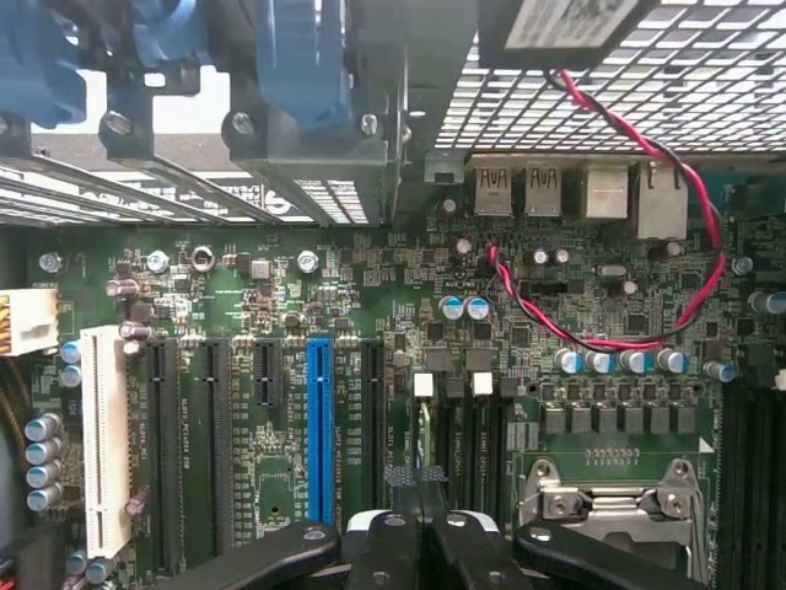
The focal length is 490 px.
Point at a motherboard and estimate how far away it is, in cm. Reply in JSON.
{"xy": [290, 365], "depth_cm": 19.1}
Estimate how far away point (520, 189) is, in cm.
17.6
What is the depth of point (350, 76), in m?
0.07
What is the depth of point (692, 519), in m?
0.19
